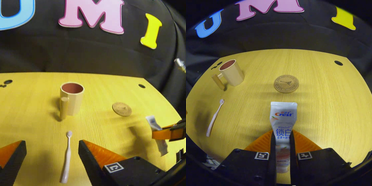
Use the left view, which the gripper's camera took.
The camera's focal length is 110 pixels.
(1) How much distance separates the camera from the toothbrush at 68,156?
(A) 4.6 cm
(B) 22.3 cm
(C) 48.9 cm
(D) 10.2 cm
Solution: B
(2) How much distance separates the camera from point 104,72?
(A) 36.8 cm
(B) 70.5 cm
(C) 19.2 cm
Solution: B
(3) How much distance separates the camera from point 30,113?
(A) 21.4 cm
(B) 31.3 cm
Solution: B
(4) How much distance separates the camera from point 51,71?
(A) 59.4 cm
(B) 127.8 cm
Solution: A
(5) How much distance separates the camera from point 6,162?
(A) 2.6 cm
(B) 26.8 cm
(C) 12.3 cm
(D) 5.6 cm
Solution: D
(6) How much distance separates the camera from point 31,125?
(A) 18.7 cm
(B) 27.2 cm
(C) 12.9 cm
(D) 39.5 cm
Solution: B
